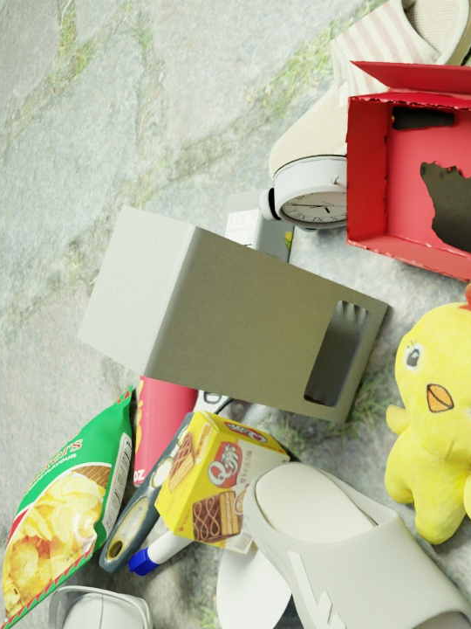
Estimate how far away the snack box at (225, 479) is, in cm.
75.3
